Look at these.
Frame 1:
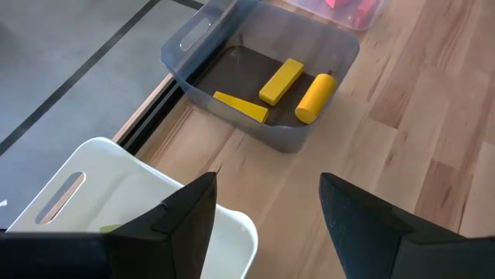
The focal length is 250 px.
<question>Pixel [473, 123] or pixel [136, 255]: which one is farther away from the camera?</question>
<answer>pixel [473, 123]</answer>
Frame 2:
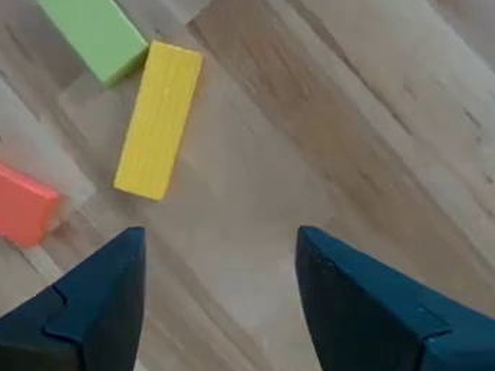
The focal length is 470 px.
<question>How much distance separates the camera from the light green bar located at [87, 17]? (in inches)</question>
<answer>8.3</answer>
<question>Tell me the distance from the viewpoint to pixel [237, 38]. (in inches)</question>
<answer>9.0</answer>
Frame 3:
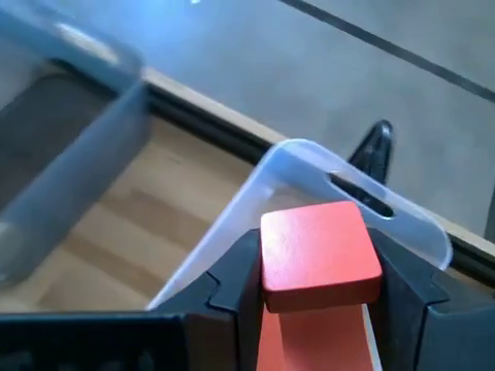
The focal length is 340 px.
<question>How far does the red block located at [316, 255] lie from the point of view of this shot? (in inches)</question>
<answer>3.4</answer>
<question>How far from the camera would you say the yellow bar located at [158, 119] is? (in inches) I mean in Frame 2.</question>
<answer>8.6</answer>
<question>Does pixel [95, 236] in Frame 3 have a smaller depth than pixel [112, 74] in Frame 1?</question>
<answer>Yes.</answer>
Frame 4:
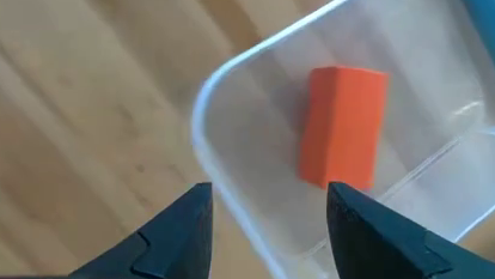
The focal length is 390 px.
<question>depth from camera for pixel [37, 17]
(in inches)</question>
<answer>7.0</answer>
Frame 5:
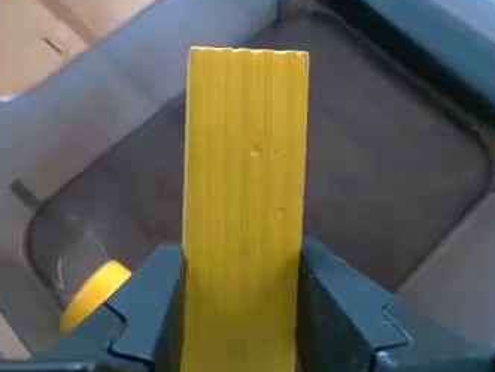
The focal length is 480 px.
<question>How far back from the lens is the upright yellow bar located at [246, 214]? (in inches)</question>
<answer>3.8</answer>
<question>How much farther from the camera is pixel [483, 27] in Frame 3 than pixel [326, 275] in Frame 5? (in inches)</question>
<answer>58.3</answer>
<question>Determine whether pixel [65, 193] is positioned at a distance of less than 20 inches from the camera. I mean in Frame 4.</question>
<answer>Yes.</answer>
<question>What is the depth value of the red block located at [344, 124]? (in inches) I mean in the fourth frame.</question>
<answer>7.7</answer>
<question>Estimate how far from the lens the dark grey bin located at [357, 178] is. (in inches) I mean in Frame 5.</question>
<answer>8.5</answer>
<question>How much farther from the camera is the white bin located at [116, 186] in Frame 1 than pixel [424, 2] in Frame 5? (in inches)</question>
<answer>3.6</answer>
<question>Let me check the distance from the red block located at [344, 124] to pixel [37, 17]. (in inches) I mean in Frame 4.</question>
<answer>6.2</answer>
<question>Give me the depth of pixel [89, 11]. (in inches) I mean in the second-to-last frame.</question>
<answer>7.3</answer>
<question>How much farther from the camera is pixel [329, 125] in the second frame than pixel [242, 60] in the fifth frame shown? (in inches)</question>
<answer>5.5</answer>
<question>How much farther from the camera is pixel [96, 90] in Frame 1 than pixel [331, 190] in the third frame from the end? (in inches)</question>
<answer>49.1</answer>
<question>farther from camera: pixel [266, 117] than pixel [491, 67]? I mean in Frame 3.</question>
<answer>No.</answer>
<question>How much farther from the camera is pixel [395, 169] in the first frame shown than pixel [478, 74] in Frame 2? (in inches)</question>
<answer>2.0</answer>
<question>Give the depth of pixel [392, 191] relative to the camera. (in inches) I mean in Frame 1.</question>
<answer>10.7</answer>
